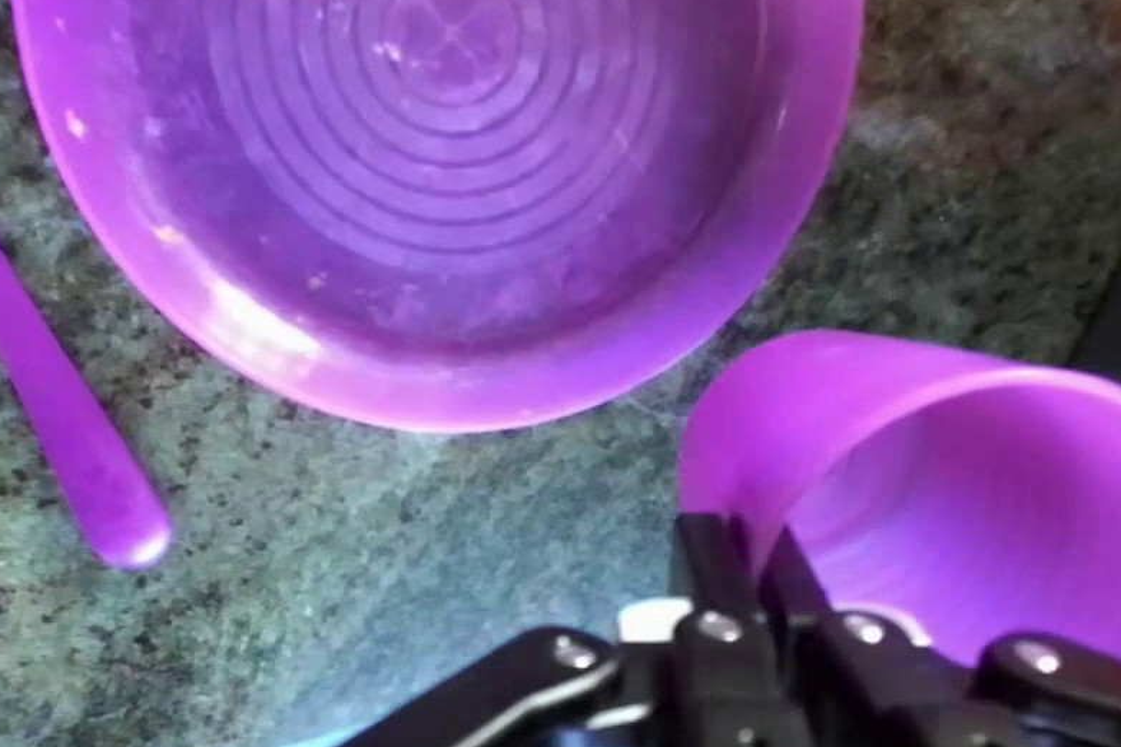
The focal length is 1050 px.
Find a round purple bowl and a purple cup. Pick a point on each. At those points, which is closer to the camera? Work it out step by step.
Round purple bowl: at (447, 171), depth: about 25.8 cm
Purple cup: at (994, 492), depth: about 20.1 cm
Comparison: 20.1 < 25.8
Closer to the camera: purple cup
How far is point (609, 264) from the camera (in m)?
0.27
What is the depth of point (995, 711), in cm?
10.3
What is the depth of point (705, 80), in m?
0.26
